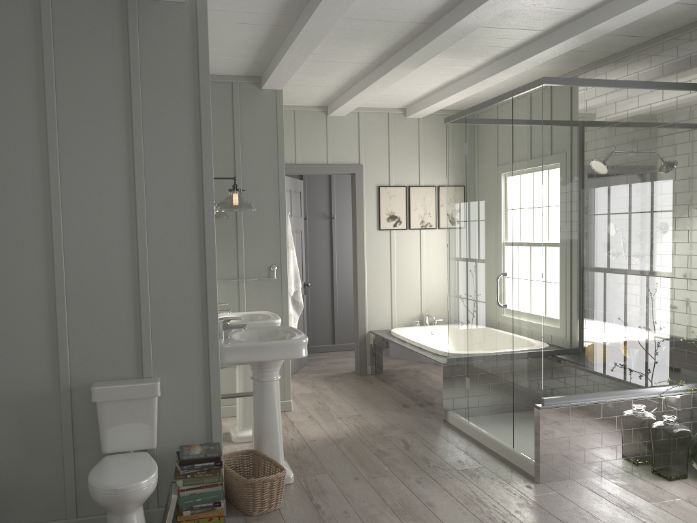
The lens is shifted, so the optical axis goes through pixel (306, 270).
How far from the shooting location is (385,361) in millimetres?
5925

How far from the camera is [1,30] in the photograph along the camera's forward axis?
2.85 meters

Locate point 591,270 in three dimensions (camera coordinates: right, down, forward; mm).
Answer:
(1697, -1, 3586)

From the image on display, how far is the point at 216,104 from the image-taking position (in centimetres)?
483

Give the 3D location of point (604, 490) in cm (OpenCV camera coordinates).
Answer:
(169, 125, 343)

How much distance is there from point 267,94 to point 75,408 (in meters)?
2.98

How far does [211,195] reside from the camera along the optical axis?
3.11 metres

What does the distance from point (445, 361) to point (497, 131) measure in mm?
1836

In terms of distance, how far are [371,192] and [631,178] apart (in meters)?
2.95

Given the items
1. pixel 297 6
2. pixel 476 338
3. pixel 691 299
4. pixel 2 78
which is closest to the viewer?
pixel 2 78

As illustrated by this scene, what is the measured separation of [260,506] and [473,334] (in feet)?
6.52

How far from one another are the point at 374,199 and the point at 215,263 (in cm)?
343

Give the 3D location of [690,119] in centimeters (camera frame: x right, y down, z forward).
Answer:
(236, -93, 369)

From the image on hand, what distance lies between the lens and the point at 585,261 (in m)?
3.57

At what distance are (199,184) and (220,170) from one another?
1807mm

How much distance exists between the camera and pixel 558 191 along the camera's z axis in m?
3.50

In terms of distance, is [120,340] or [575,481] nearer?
[120,340]

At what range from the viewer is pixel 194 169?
310cm

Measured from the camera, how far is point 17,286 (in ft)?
9.61

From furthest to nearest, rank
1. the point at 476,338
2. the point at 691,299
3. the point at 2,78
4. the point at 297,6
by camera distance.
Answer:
the point at 476,338 > the point at 691,299 > the point at 297,6 > the point at 2,78

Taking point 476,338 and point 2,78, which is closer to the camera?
point 2,78

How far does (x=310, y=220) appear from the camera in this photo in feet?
24.5
